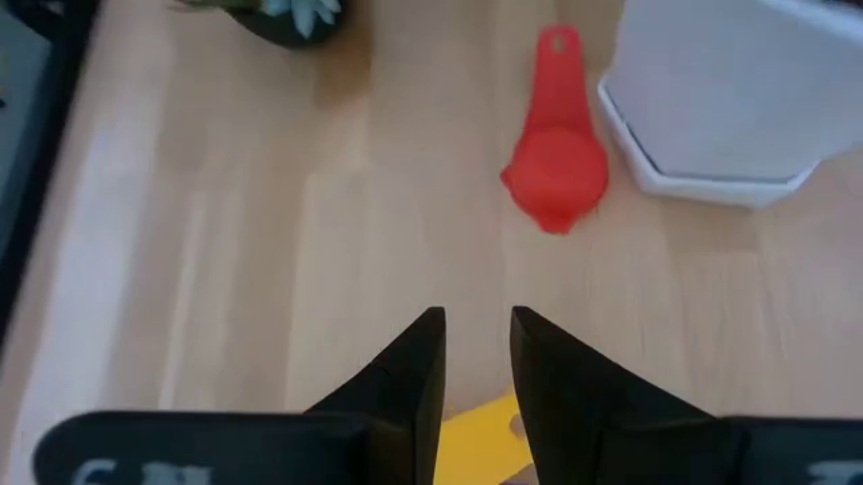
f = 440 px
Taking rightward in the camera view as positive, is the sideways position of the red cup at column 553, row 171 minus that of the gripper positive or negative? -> Positive.
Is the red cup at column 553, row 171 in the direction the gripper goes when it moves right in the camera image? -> Yes.
